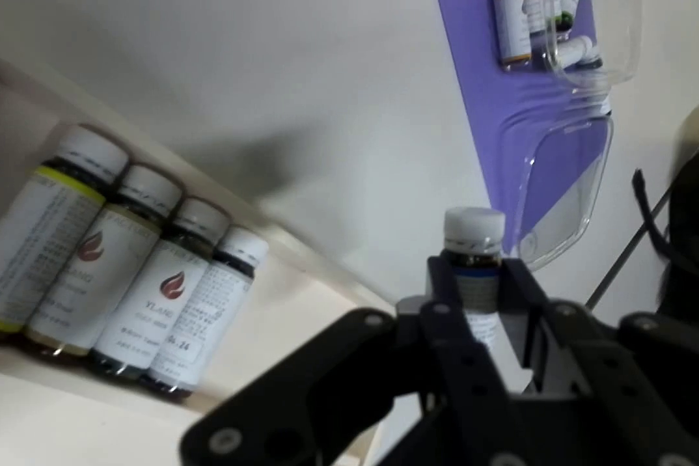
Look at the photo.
1. Direction check: does moving the cylindrical bottle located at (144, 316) to the cap located at (474, 223) mean going left or right in the image? Return JSON.
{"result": "right"}
2. Would a finger opening of 10 millimeters be too small for the cylindrical bottle? Return JSON.
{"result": true}
3. Is the cap located at (474, 223) slimmer than 40 millimeters? Return JSON.
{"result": true}
4. In this photo, which way must the cap located at (474, 223) travel vertically to reach the cylindrical bottle: up or down? Return JSON.
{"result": "down"}
